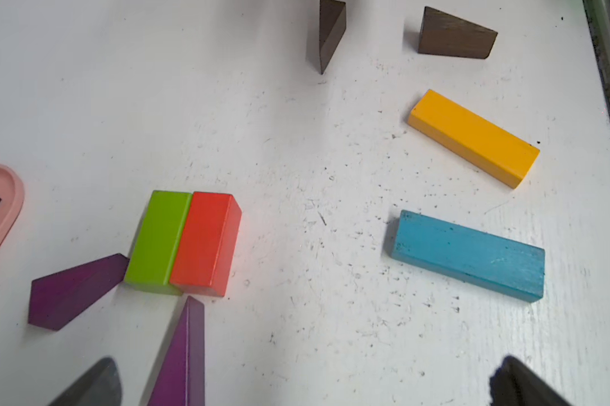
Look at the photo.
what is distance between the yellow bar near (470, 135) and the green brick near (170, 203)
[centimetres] 22.1 centimetres
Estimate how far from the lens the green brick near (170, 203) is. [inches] 10.4 inches
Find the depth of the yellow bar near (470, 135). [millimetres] 281 millimetres
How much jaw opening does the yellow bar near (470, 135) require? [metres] 0.031 metres
